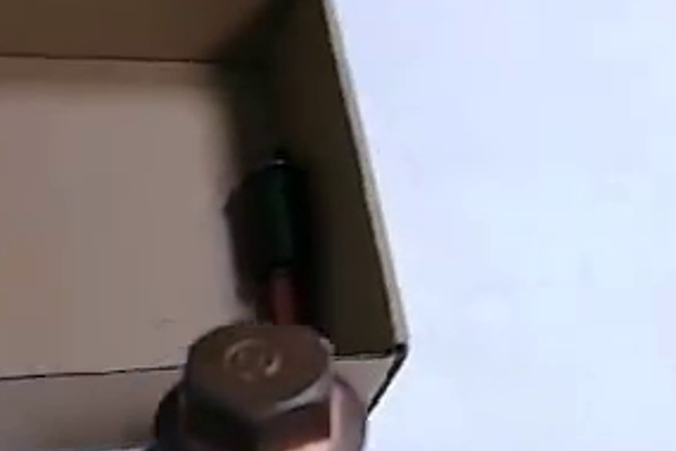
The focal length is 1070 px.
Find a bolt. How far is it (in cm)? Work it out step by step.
Pixel: (254, 395)
Opposite edges: (181, 394), (333, 394)
Span in pixels = 333 − 181 = 152 px
Physical span ≈ 1.6 cm
Depth = focal length × physical span / span in pixels = 1070 × 1.6 / 152 = 11.3 cm
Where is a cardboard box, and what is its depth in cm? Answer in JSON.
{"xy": [50, 110], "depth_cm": 37.0}
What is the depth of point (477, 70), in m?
0.431
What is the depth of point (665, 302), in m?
0.387
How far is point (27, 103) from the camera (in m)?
0.369
